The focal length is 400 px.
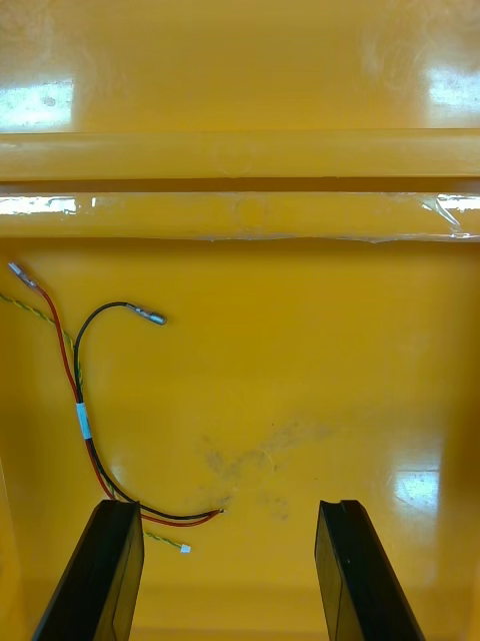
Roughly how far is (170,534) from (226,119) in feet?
0.792

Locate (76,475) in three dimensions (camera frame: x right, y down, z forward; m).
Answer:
(-0.095, 0.094, 0.239)

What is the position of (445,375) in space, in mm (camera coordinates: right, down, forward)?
(118, 30, 216)

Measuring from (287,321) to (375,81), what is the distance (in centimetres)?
12.0

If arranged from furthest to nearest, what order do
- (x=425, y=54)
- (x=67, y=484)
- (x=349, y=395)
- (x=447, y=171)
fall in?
1. (x=67, y=484)
2. (x=349, y=395)
3. (x=425, y=54)
4. (x=447, y=171)

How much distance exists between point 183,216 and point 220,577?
0.779 feet

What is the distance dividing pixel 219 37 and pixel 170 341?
0.147m

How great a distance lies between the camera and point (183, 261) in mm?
204

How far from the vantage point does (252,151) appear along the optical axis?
5.07 inches

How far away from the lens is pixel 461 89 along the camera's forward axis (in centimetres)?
17.9

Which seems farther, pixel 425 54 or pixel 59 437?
pixel 59 437

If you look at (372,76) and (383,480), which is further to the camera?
(383,480)

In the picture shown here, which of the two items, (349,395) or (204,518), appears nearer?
(349,395)

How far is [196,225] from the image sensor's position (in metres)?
0.135

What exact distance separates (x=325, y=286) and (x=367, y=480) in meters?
0.121

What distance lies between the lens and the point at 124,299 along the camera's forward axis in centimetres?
21.0

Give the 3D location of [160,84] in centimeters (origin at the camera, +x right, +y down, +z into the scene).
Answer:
(-3.3, -10.9, 18.2)

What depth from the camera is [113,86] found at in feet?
0.599

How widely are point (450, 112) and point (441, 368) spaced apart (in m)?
0.128

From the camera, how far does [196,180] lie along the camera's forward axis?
13.2cm

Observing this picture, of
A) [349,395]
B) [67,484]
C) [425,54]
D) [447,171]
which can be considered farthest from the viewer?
[67,484]

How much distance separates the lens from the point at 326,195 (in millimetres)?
131

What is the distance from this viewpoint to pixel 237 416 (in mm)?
226
